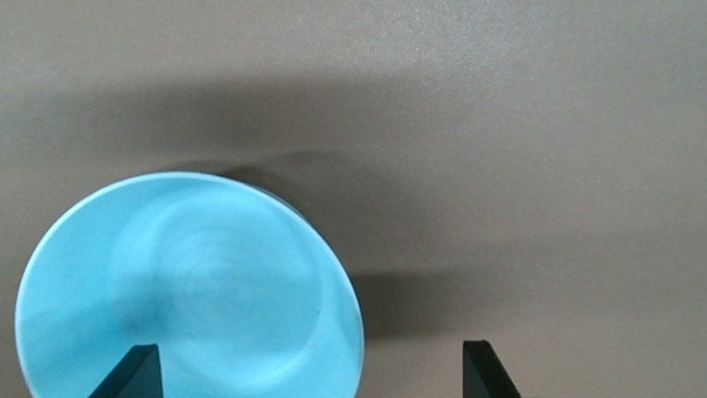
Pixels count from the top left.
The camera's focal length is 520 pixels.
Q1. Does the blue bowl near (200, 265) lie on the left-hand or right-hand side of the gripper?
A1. Left.

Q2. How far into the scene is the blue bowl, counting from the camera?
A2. 223 millimeters.

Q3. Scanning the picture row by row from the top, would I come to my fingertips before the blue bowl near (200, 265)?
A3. No.

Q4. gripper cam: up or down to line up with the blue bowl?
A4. Up.

